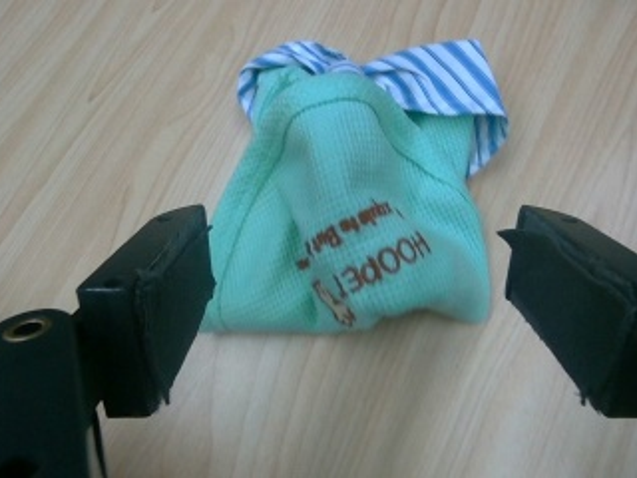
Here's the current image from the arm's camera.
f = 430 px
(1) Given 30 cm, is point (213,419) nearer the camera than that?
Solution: yes
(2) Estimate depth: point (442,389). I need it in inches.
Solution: 7.5 in
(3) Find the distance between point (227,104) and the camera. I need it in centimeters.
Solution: 25.6 cm
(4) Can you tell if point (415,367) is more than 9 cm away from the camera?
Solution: yes
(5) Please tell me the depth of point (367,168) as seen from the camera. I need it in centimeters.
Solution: 17.4 cm
